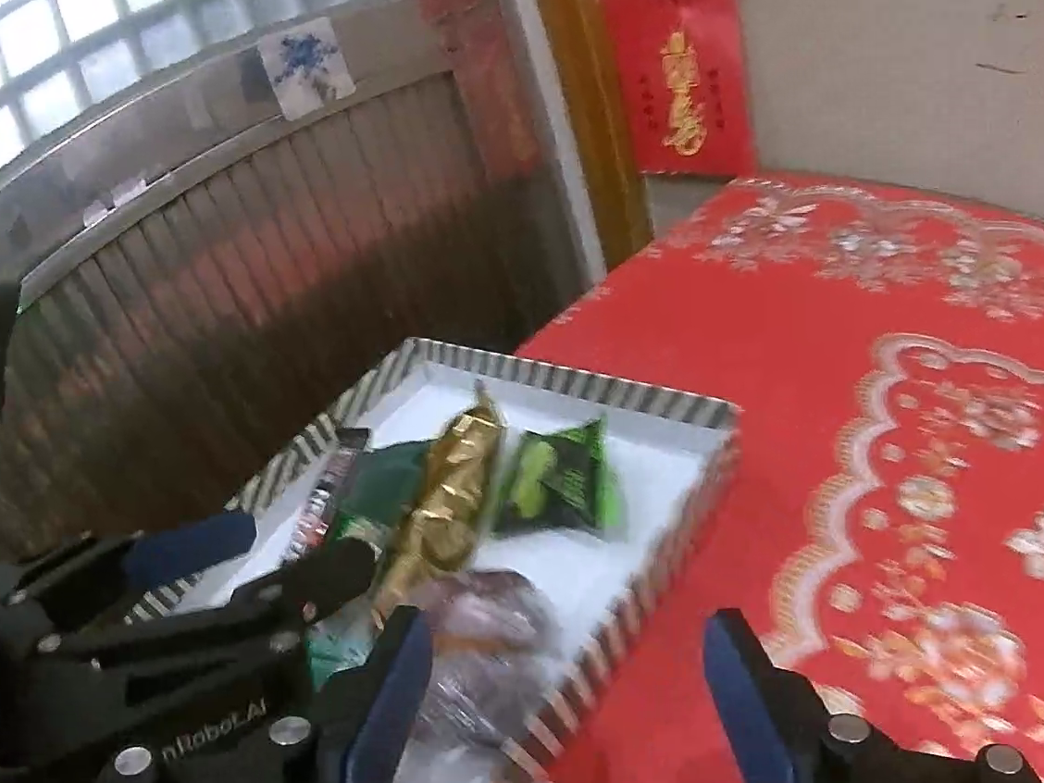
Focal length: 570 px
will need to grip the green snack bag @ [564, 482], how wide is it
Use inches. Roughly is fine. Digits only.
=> 2
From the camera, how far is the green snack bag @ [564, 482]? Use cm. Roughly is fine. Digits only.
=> 25
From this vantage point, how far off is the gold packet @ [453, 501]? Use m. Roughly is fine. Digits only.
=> 0.26
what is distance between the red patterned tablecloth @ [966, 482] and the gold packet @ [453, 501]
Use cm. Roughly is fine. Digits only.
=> 25
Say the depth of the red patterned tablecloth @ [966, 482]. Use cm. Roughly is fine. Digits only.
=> 23
